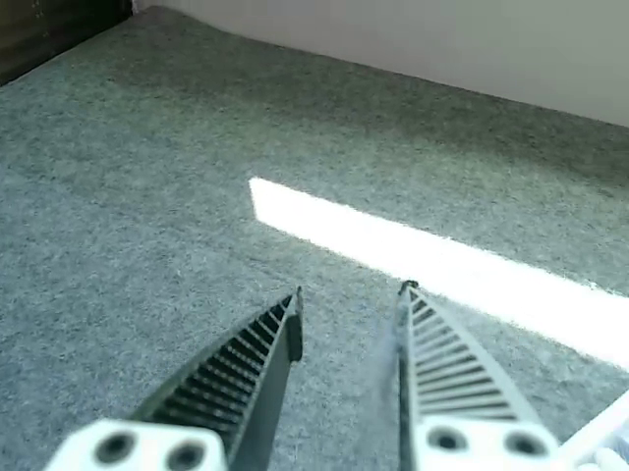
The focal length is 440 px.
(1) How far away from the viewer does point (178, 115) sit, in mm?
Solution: 422 millimetres
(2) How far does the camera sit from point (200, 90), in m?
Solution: 0.452 metres
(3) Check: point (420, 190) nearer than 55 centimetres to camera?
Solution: yes
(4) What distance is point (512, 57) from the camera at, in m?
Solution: 0.430 metres
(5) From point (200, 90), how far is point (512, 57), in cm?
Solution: 30.9 centimetres
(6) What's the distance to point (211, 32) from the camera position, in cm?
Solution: 53.5 centimetres
